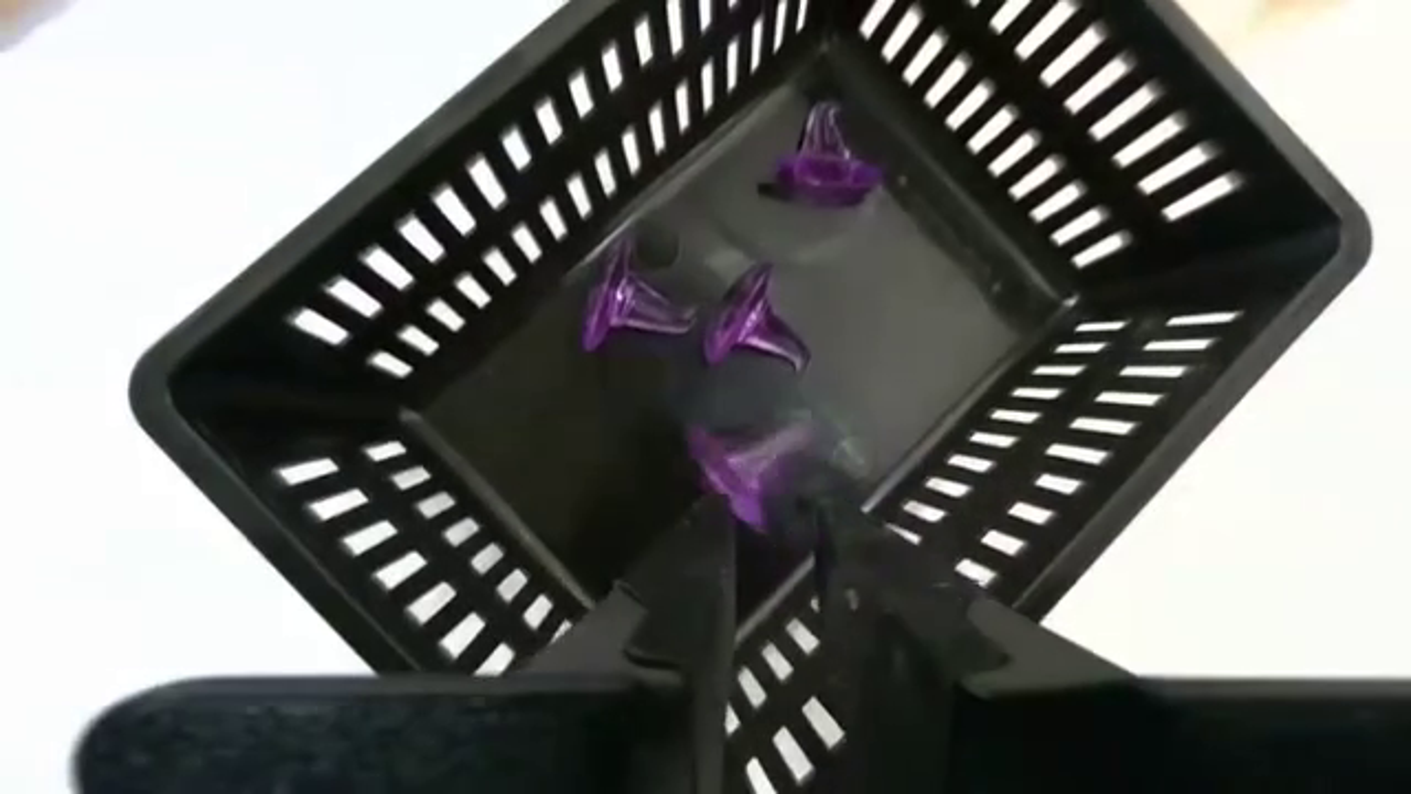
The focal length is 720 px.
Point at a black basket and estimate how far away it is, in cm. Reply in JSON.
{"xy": [1105, 241], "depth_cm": 14.6}
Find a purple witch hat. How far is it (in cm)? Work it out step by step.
Location: (825, 177)
Opposite edges: (801, 142), (860, 201)
Apparent span = √((860 − 801)² + (201 − 142)²) = 83 px
Physical span ≈ 1.8 cm
Distance from the camera = focal length × physical span ÷ apparent span = 720 × 1.8 ÷ 83 = 15.6 cm
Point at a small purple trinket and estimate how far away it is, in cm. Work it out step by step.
Location: (746, 327)
Opposite edges: (705, 350), (777, 318)
Apparent span = √((777 − 705)² + (350 − 318)²) = 79 px
Physical span ≈ 1.7 cm
Distance from the camera = focal length × physical span ÷ apparent span = 720 × 1.7 ÷ 79 = 15.5 cm
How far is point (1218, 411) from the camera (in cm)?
10.9
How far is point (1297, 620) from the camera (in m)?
0.165
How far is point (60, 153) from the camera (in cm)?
14.7
